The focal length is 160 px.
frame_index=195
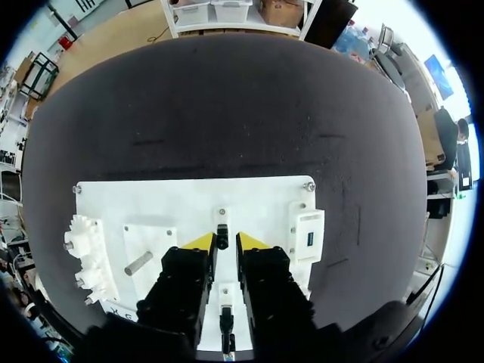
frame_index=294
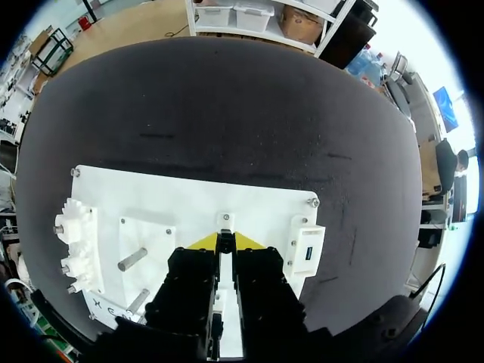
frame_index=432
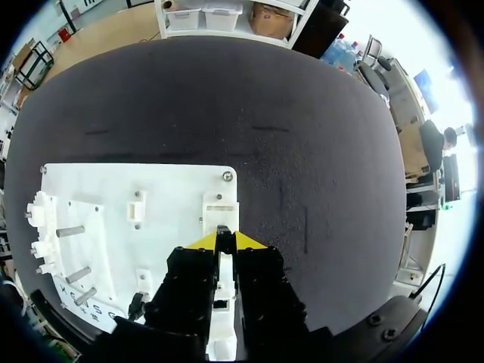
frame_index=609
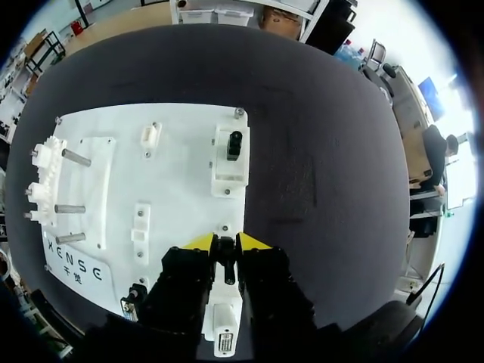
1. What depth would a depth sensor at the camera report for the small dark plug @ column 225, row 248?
4.4 inches
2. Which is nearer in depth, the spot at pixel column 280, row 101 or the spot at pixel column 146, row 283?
the spot at pixel column 146, row 283
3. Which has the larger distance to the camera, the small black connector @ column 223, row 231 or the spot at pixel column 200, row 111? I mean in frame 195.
the spot at pixel column 200, row 111
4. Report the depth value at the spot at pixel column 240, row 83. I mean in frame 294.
6.6 inches
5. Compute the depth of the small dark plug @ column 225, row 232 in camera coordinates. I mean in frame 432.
4.8 inches
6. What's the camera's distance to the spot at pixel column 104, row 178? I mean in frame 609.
4.8 inches
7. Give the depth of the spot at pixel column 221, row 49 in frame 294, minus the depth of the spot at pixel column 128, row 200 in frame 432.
1.7 inches
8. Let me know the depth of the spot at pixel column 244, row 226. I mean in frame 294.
5.6 inches
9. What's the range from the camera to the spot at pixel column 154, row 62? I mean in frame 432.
6.5 inches
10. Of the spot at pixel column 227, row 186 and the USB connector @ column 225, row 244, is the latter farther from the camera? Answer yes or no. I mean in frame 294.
no
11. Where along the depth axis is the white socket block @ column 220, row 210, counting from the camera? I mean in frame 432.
4.9 inches
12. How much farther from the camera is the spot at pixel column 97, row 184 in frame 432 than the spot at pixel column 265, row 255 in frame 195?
1.4 inches
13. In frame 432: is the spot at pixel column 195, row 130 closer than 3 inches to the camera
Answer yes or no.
no
